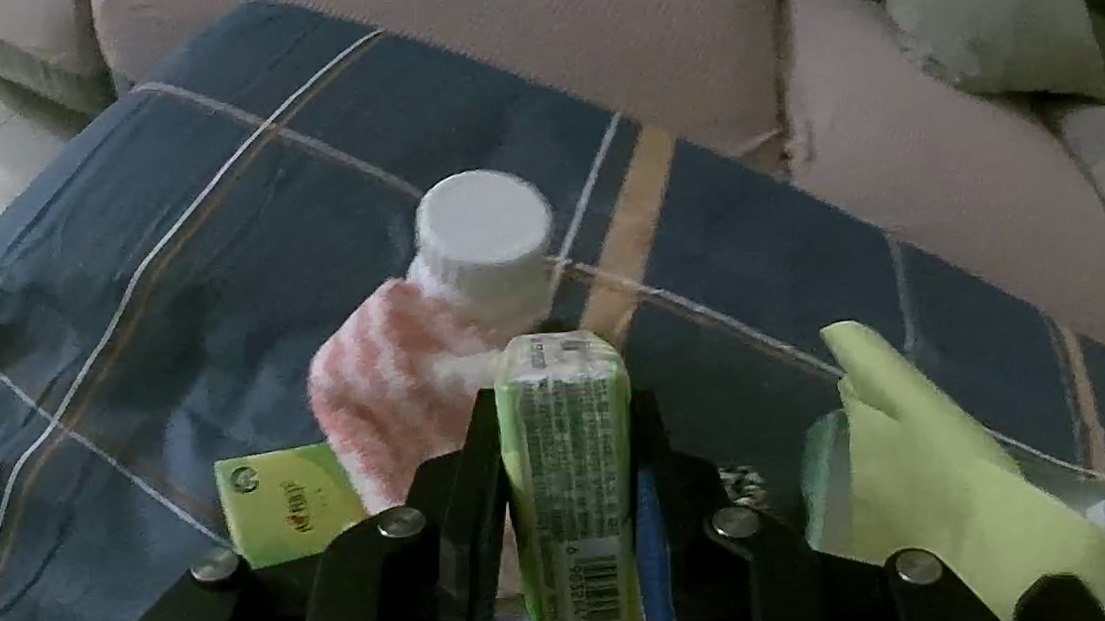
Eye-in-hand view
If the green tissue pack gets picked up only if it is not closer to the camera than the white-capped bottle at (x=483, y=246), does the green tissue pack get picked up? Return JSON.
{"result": "no"}

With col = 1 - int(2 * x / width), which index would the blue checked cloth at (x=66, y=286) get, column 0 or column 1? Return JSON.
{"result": "column 1"}

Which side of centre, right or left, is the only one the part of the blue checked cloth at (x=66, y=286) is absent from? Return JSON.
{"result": "right"}

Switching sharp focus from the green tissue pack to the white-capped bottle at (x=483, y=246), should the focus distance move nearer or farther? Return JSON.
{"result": "farther"}

